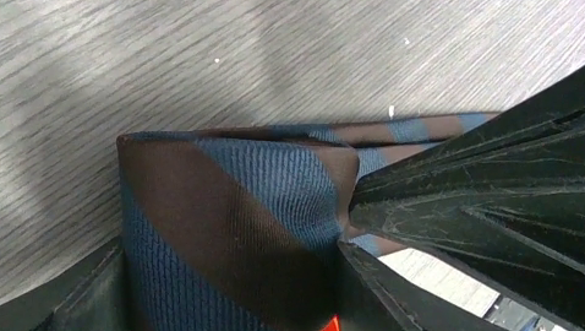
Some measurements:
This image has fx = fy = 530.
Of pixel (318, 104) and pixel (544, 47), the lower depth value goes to pixel (318, 104).
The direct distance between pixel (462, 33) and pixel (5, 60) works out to 205 mm.
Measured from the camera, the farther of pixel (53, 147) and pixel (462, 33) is pixel (462, 33).
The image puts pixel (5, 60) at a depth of 117 mm.
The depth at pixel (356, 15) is 201 mm.
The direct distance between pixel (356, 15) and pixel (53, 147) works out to 122 mm.
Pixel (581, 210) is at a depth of 140 mm.
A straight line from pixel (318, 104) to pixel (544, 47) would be 194 mm long.
